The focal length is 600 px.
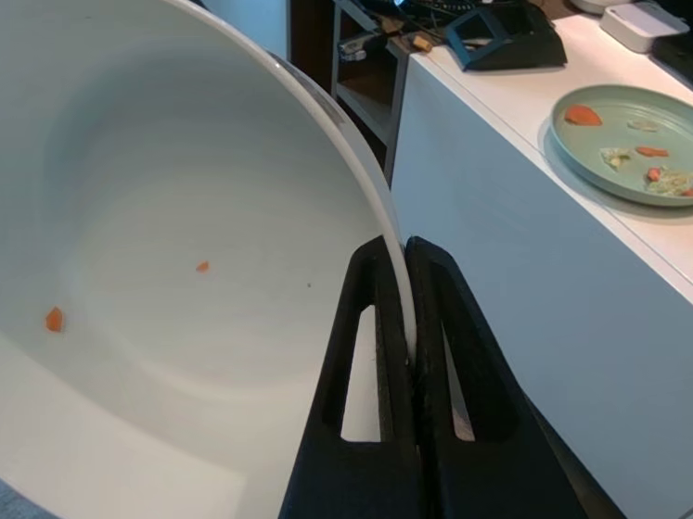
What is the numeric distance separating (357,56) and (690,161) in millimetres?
411

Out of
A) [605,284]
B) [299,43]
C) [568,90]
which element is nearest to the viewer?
[605,284]

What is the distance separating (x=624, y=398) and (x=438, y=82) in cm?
42.2

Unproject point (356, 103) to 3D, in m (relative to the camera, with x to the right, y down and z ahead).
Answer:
(0.015, -0.245, 0.951)

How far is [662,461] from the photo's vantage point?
602mm

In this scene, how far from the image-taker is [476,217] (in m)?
0.756

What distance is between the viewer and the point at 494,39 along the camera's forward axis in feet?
2.414

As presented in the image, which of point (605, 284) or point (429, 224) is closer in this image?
point (605, 284)

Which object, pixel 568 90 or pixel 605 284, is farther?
pixel 568 90

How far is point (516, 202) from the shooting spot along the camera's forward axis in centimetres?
68.0

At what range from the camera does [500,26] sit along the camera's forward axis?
755 mm

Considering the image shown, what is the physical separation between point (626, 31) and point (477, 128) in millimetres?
307

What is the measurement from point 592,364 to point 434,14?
0.491 meters

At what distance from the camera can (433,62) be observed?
0.756 m

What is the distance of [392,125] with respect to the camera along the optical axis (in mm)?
861

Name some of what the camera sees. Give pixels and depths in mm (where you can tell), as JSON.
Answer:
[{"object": "white TV cabinet", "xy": [592, 310], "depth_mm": 624}, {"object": "dish", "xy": [110, 247]}]

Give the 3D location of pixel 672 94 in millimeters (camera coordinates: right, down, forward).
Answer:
(406, -206, 746)

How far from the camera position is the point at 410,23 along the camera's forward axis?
80.3 centimetres
